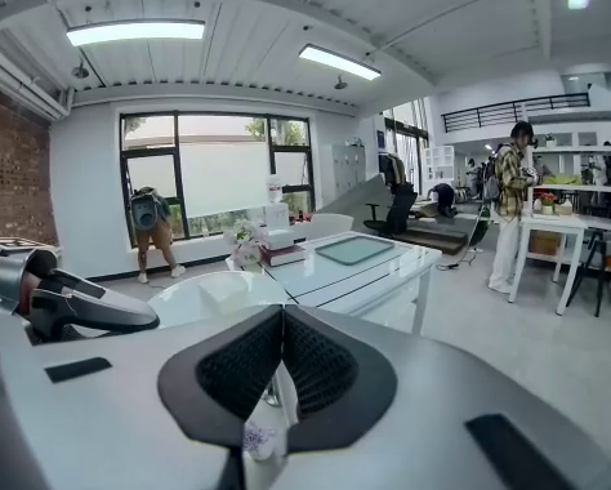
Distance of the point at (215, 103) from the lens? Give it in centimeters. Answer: 243.9 cm.
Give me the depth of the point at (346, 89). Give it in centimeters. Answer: 293.8 cm.
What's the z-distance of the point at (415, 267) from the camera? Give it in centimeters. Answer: 69.0 cm.
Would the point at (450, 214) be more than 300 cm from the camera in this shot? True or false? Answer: True.
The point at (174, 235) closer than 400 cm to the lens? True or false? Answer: True.
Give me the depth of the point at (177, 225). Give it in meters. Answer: 2.838 m.
